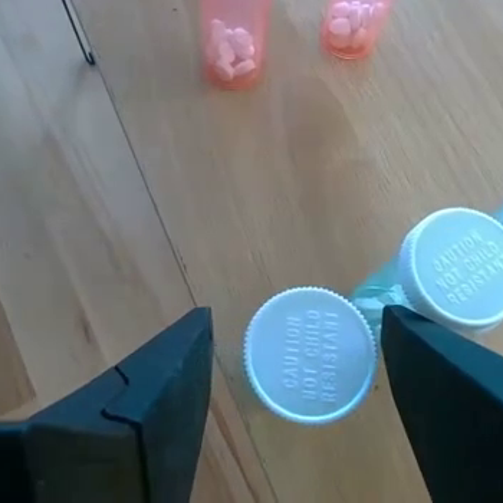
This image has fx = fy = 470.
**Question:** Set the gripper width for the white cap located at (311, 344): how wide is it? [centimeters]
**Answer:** 2.6 centimeters.

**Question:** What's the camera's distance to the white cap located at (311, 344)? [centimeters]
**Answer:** 9.3 centimeters.

